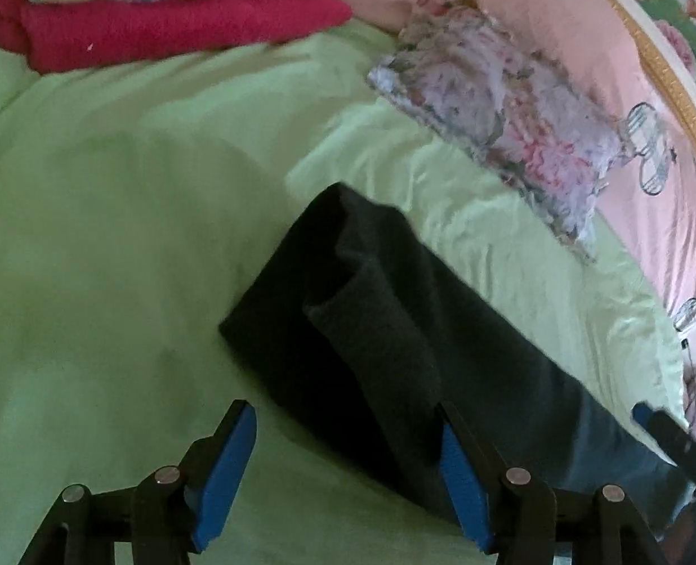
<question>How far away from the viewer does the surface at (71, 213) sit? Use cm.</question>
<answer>12.7 cm</answer>
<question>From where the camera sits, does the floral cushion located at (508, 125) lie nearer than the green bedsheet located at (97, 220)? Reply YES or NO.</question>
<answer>NO</answer>
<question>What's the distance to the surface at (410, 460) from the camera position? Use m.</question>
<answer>0.117 m</answer>
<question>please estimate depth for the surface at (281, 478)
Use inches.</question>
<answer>4.7 in</answer>
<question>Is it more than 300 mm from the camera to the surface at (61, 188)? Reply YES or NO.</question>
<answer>NO</answer>
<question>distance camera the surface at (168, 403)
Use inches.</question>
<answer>4.5 in</answer>
